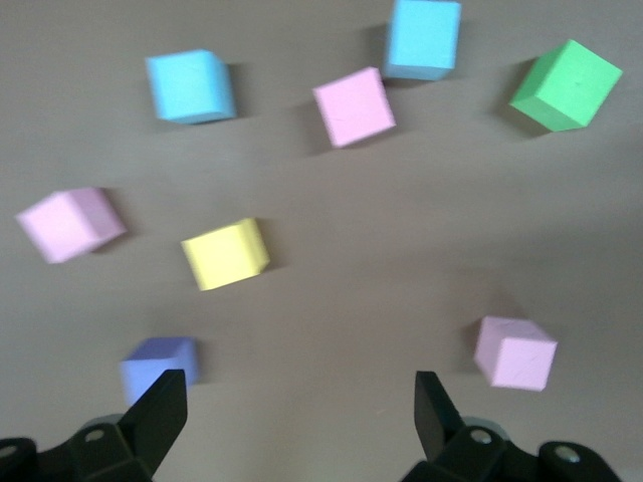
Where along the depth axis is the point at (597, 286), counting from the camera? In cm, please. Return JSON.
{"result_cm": 48.4}
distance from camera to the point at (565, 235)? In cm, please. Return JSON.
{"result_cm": 47.2}
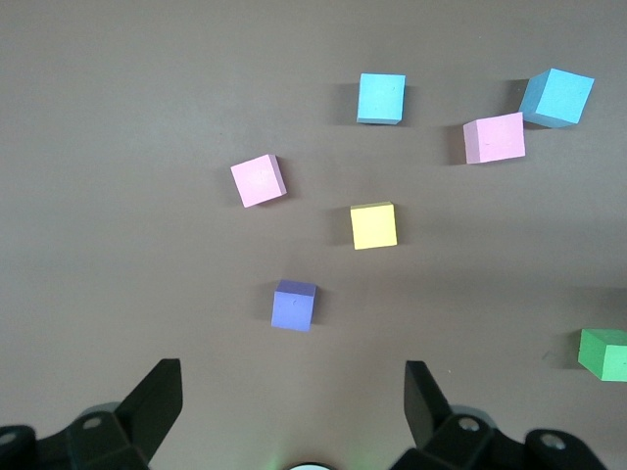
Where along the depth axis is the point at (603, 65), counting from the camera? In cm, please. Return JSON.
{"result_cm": 55.1}
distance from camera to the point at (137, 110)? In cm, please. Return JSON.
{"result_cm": 60.8}
